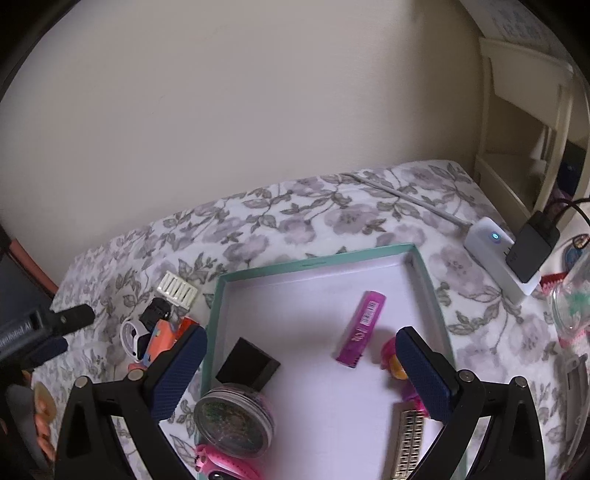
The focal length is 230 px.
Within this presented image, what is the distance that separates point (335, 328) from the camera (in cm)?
22.0

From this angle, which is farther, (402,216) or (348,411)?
(402,216)

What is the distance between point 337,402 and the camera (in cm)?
17.4

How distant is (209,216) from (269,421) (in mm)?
366

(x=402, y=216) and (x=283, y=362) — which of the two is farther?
(x=402, y=216)

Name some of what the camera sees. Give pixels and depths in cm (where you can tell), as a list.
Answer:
- pink watch (225, 465)
- teal-rimmed box (313, 264): 25.2 cm
- black cube (247, 364): 18.8 cm
- white power strip (490, 247): 19.5 cm
- silver patterned bar (409, 439): 12.4 cm
- round clear-lidded tin (232, 419)

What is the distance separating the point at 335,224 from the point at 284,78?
26.0 cm

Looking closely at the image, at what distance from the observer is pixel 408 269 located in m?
0.239

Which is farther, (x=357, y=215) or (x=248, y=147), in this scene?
(x=248, y=147)

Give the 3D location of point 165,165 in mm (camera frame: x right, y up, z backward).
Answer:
(-283, 200, -389)

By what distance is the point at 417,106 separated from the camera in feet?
0.994

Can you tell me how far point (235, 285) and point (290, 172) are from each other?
0.825 ft

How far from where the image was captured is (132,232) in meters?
0.488

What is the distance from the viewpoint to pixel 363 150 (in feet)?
1.247

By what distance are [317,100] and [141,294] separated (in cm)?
45.5

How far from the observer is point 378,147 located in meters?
0.373

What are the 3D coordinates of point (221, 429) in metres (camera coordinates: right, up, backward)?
(-0.065, -0.140, -0.142)

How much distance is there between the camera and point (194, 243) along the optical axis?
367 mm
